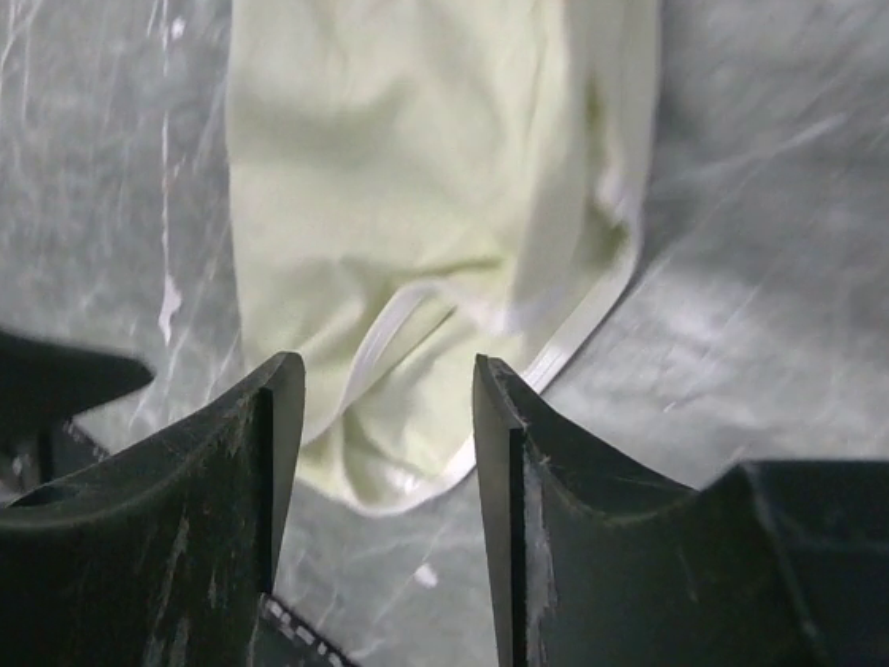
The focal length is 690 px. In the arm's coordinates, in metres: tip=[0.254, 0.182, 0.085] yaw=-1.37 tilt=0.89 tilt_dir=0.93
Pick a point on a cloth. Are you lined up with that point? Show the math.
Cloth: pixel (446, 38)
Spot straight below the gripper: (535, 305)
Error right in the picture ≈ -0.021 m
Error up in the picture ≈ 0.072 m
Picture right, in the arm's axes = (cos(yaw), sin(yaw)) = (cos(-1.37), sin(-1.37)) = (0.199, -0.980)
Picture up, in the arm's axes = (-sin(yaw), cos(yaw)) = (0.980, 0.199)
Move = error right × picture right + error up × picture up = -0.021 × (0.199, -0.980) + 0.072 × (0.980, 0.199) = (0.066, 0.035) m
Goal = tip + move = (0.254, 0.182) + (0.066, 0.035) = (0.320, 0.217) m
Distance to move = √(0.066² + 0.035²) = 0.075 m
Lined up (within 0.02 m)? 0.075 ≥ 0.02, so no
